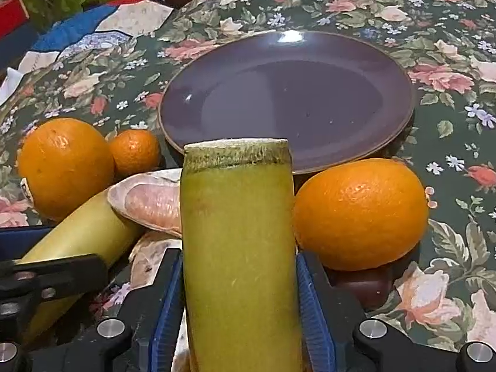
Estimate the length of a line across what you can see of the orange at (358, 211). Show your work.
True span ≈ 4.6 cm
Endpoints: (348, 162), (371, 268)
Span in pixels = √((371 − 348)² + (268 − 162)²) = 108 px
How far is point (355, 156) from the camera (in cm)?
20.0
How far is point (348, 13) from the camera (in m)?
0.410
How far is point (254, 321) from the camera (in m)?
0.095
